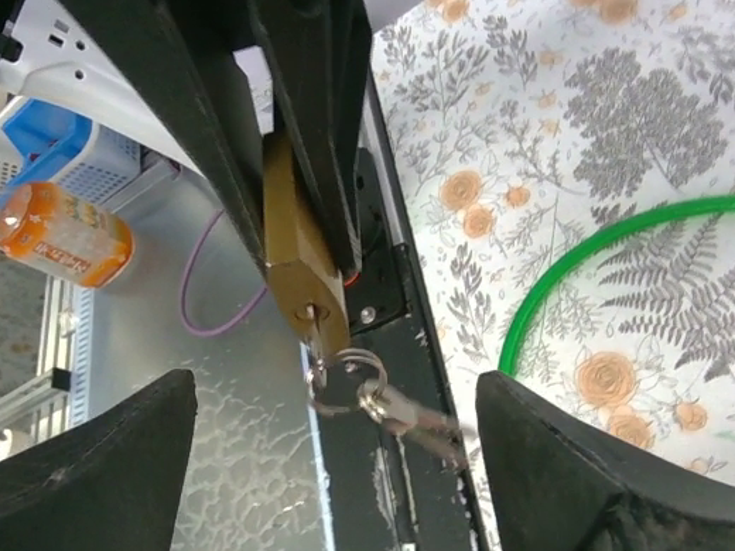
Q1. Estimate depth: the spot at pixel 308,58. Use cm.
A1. 14.2 centimetres

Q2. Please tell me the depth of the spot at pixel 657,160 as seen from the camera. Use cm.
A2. 47.4 centimetres

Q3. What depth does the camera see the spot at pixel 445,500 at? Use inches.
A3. 18.0 inches

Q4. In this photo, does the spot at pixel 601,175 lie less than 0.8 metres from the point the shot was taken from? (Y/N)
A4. Y

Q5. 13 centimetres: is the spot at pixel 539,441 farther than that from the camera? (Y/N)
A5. N

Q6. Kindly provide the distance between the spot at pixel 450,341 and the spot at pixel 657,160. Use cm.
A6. 21.0 centimetres

